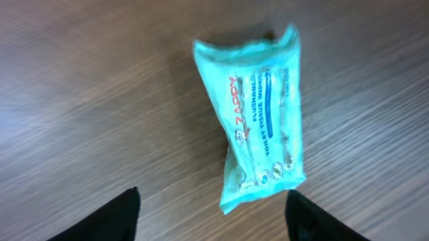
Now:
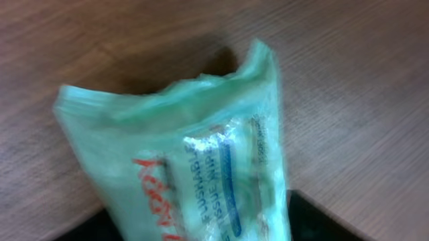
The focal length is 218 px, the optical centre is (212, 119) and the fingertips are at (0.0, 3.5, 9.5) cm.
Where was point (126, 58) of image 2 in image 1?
[217, 34]
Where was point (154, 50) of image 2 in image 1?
[231, 30]
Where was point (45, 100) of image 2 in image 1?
[181, 46]
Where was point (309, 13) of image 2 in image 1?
[325, 9]
